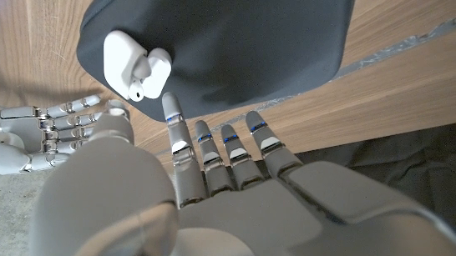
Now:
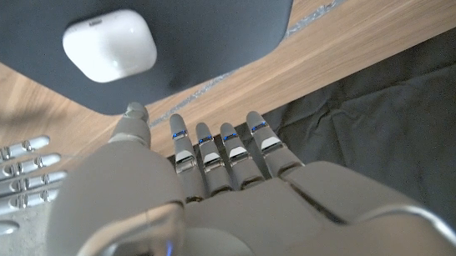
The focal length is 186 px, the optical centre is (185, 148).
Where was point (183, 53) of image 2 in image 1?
[223, 79]
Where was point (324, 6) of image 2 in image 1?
[416, 36]
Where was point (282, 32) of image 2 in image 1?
[335, 67]
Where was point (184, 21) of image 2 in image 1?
[224, 52]
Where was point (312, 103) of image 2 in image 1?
[400, 147]
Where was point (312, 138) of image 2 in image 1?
[392, 189]
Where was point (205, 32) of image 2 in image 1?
[244, 62]
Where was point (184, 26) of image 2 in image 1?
[224, 56]
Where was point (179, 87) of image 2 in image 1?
[220, 107]
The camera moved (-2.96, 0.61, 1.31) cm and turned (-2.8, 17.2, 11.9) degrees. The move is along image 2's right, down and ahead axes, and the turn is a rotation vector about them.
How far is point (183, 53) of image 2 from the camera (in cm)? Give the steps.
In image 1: (223, 79)
Lens distortion: small, but non-square pixels can throw off triangulation
Depth: about 16.5 cm
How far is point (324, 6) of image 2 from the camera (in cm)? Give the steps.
In image 1: (416, 36)
Lens distortion: small, but non-square pixels can throw off triangulation
Depth: about 24.6 cm
